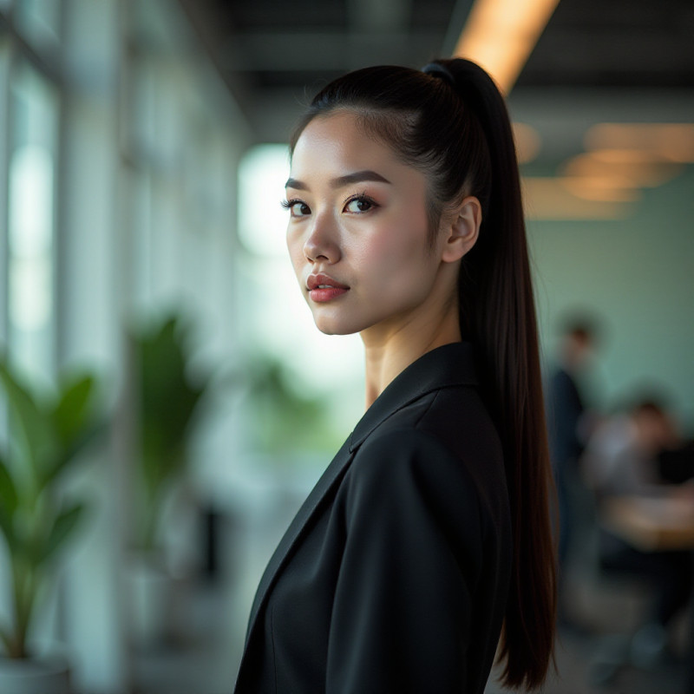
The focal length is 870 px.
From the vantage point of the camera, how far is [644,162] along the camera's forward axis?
319 inches

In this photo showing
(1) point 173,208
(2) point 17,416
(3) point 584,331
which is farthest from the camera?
(1) point 173,208

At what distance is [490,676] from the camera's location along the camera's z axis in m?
1.18

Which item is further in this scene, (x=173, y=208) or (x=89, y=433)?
(x=173, y=208)

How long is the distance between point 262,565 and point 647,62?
20.1ft

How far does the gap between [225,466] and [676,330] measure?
5.63m

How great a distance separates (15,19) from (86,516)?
6.88ft

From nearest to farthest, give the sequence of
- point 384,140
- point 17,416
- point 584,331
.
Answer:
point 384,140 < point 17,416 < point 584,331

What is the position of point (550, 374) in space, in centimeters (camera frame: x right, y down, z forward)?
(137, 18, 588)

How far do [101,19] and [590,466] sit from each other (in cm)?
430

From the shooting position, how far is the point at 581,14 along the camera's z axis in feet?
24.4

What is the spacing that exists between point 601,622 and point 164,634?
102 inches

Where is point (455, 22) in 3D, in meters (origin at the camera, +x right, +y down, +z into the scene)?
(0.61, -1.84, 4.94)

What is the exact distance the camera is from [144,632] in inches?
187

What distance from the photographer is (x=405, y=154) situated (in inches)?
39.6

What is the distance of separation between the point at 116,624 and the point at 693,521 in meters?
2.79

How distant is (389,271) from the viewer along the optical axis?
3.30ft

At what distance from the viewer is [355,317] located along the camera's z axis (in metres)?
1.02

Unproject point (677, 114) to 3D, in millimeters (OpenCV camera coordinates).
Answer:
(3560, -2512, 9414)

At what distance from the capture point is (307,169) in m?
1.02

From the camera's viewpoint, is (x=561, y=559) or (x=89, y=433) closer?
(x=89, y=433)

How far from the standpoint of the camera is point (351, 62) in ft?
28.1

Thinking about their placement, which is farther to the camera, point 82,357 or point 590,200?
point 590,200
